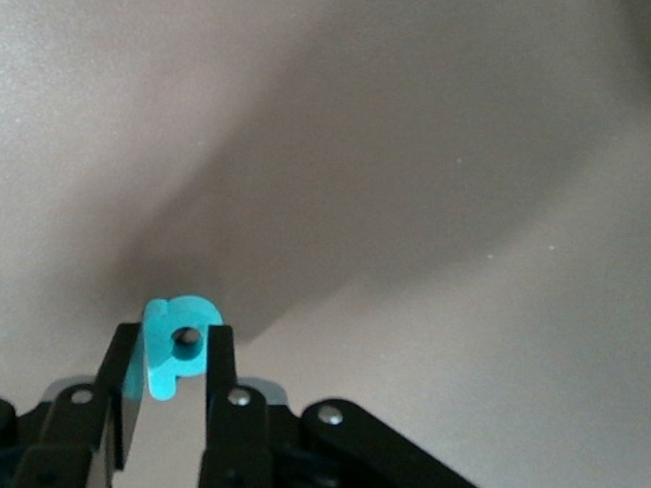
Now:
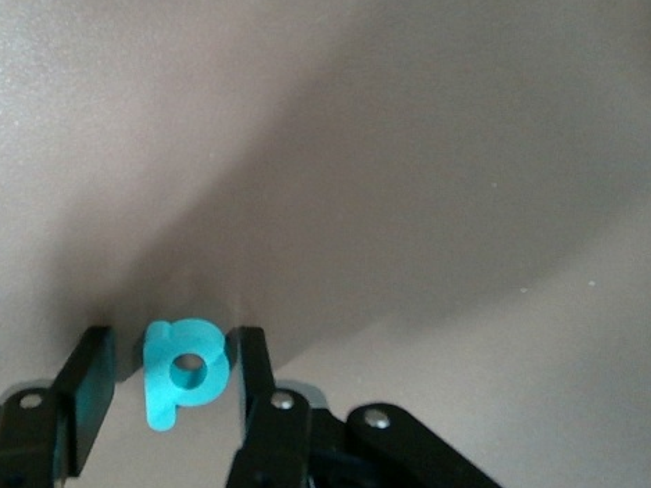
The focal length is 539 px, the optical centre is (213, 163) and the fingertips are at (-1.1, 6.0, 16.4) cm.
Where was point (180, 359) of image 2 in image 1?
[178, 333]
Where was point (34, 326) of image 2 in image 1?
[40, 309]
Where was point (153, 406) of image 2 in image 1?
[155, 378]
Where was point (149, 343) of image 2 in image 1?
[148, 319]
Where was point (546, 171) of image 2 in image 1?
[504, 145]
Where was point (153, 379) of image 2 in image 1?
[153, 353]
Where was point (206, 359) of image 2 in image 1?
[201, 332]
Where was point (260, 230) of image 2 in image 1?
[244, 211]
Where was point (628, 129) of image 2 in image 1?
[576, 105]
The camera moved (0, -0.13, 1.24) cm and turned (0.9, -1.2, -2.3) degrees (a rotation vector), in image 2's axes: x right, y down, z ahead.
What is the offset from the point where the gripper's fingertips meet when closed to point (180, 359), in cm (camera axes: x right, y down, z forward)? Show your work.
Same point in image 1: (178, 333)
Lens distortion: small
Corrected for the turn = (178, 333) rotated by (-0.9, 1.2, 2.3) degrees = (182, 341)
Shift in y = 341 − 359 = -18 px
Pixels from centre = 341 − 163 = 178 px
Depth = (focal length × move down − pixels from centre × move ahead) ÷ shift = (539 × (-0.13) − 178 × 1.24) ÷ (-18) = (-70.07 − 220.72) ÷ (-18) = -290.79 ÷ (-18) = 16.2 cm
Right of the camera = (x − centre x) × depth ÷ focal length = (180 − 213) × 16.2 ÷ 539 = -1.0 cm
Down from the camera = (y − centre y) × depth ÷ focal length = (359 − 163) × 16.2 ÷ 539 = 5.9 cm
Offset = (right, down, depth) − fingertips = (-1.0, 5.9, 16.2) − (-1.1, 6.0, 16.4) = (0.1, -0.1, -0.2) cm
Would closing now pinch that exact spot? yes
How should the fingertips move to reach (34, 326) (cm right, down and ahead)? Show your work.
Same point in image 1: (40, 309)
Lens distortion: small
Corrected for the turn = (40, 309) rotated by (-0.9, 1.2, 2.3) degrees = (46, 310)
Shift in y = 310 − 326 = -16 px
Pixels from centre = 310 − 163 = 147 px
Depth = (focal length × move down − pixels from centre × move ahead) ÷ shift = (539 × (-0.13) − 147 × 1.24) ÷ (-16) = (-70.07 − 182.28) ÷ (-16) = -252.35 ÷ (-16) = 15.8 cm
Right of the camera = (x − centre x) × depth ÷ focal length = (34 − 213) × 15.8 ÷ 539 = -5.2 cm
Down from the camera = (y − centre y) × depth ÷ focal length = (326 − 163) × 15.8 ÷ 539 = 4.8 cm
Offset = (right, down, depth) − fingertips = (-5.2, 4.8, 15.8) − (-1.1, 6.0, 16.4) = (-4.1, -1.2, -0.6) cm
Would closing now pinch that exact spot? maybe
